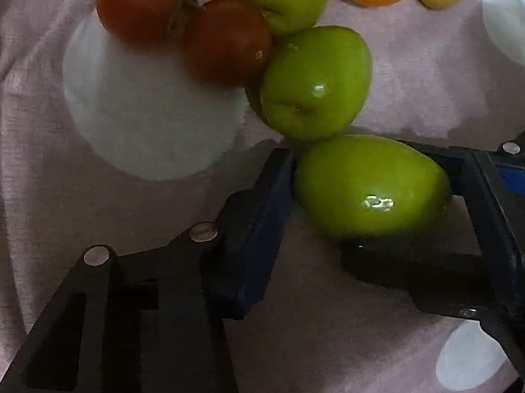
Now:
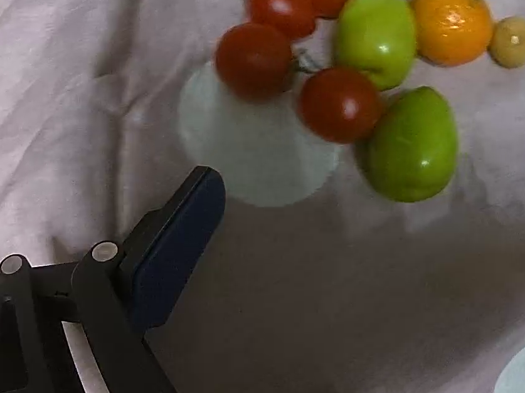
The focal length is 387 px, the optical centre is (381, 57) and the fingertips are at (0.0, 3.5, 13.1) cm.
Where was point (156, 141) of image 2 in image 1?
[38, 112]
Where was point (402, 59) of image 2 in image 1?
out of view
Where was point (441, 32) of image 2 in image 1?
out of view
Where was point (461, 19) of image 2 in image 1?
out of view
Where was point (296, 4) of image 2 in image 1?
out of view
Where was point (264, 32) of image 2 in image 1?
out of view
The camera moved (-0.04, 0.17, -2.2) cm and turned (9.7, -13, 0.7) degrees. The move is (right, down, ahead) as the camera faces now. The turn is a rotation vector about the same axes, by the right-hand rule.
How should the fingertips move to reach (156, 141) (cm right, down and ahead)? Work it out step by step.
In image 1: (38, 112)
Lens distortion: large, but it mostly cancels out here
With the camera's turn undone = (38, 112) rotated by (-9.7, 13, -0.7) degrees = (163, 171)
Parallax in y = 171 - 141 = 30 px
Pixels from centre = 171 - 57 = 114 px
Depth = (focal length * move down - pixels from centre * move ahead) / parallax = (387 * 0.17 - 114 * (-2.2)) / 30 = (65.79 - (-250.8)) / 30 = 316.59 / 30 = 10.6 cm
Right of the camera ~ -7.1 cm
Down from the camera ~ 2.7 cm
Offset = (right, down, depth) - fingertips = (-7.1, 2.7, 10.6) - (0.0, 3.5, 13.1) = (-7.1, -0.8, -2.5) cm
Would closing now pinch that exact spot? no
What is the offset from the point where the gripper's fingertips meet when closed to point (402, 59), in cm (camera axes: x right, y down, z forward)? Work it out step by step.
In image 1: out of view, so can't triangulate
Depth by eye ~ 15.7 cm
Right of the camera = (x - centre x) * depth / focal length = (402 - 381) * 15.7 / 387 = 0.9 cm
Down from the camera = (y - centre y) * depth / focal length = (59 - 57) * 15.7 / 387 = 0.1 cm
Offset = (right, down, depth) - fingertips = (0.9, 0.1, 15.7) - (0.0, 3.5, 13.1) = (0.9, -3.4, 2.6) cm
Would closing now pinch that exact spot? no
